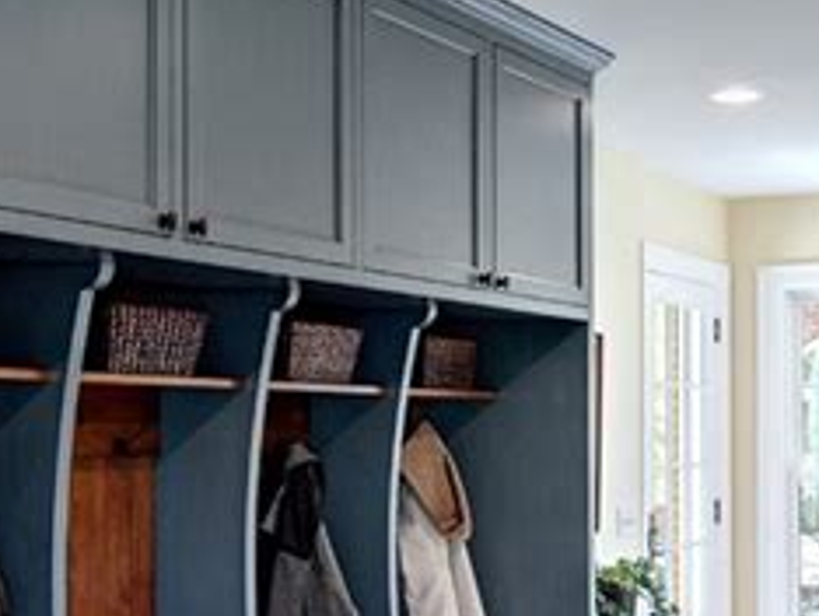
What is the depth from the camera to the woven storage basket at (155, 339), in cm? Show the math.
Opposite edges: (104, 338), (205, 338)
True size across the view ≈ 21.2 cm
Size in pixels = 205 - 104 = 101 px
Focal length ≈ 1780 px
Distance from the camera = focal length · true size / size in pixels = 1780 · 21.2 / 101 = 373.6 cm
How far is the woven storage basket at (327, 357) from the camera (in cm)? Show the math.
Opposite edges: (285, 352), (360, 352)
True size across the view ≈ 18.1 cm
Size in pixels = 360 - 285 = 75 px
Distance from the camera = focal length · true size / size in pixels = 1780 · 18.1 / 75 = 429.6 cm
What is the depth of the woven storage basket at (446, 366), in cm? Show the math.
Opposite edges: (450, 334), (450, 391)
True size across the view ≈ 16.3 cm
Size in pixels = 391 - 334 = 57 px
Distance from the camera = focal length · true size / size in pixels = 1780 · 16.3 / 57 = 509.0 cm
